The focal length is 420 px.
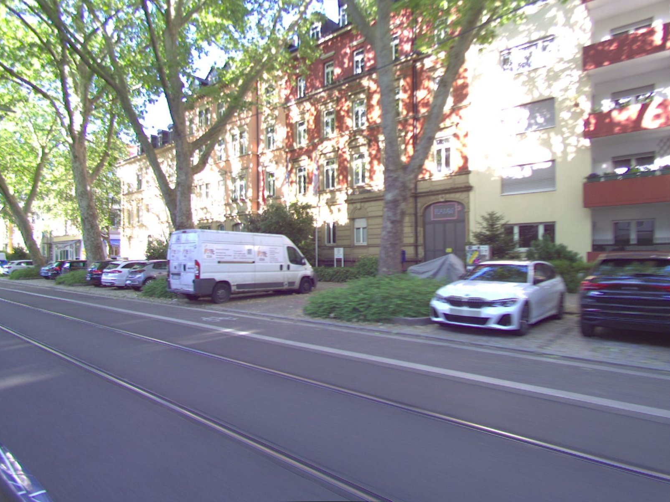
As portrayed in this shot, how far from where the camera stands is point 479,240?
68.6 ft

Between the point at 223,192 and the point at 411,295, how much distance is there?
2799cm

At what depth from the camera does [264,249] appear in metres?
15.5

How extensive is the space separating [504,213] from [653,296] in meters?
13.7

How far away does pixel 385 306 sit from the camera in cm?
966

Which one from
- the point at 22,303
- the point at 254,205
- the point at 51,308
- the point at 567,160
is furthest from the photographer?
the point at 254,205

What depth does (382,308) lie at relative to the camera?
9.66 meters

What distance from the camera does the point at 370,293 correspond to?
1016cm

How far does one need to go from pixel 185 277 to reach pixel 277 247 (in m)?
3.65

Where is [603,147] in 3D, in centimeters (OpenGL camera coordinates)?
(1181, 445, -1839)

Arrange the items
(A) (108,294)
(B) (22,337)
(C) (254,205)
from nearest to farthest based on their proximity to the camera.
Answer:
1. (B) (22,337)
2. (A) (108,294)
3. (C) (254,205)

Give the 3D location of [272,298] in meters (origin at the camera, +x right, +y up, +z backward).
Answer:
(-2.37, -1.76, -15.95)

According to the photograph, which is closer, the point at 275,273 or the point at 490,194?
the point at 275,273

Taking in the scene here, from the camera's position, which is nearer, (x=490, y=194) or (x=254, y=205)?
(x=490, y=194)

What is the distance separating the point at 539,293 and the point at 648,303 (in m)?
1.89

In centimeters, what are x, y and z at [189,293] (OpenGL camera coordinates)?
(-471, -134, -1354)

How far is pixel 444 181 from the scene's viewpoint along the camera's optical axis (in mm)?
22075

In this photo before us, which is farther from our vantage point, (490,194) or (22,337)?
(490,194)

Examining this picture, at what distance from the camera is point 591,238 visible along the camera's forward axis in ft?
58.0

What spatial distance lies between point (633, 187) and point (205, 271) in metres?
16.2

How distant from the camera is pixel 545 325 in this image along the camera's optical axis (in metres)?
9.10

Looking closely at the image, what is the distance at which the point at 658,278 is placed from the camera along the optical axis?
6.84 meters

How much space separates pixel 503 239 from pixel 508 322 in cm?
1091
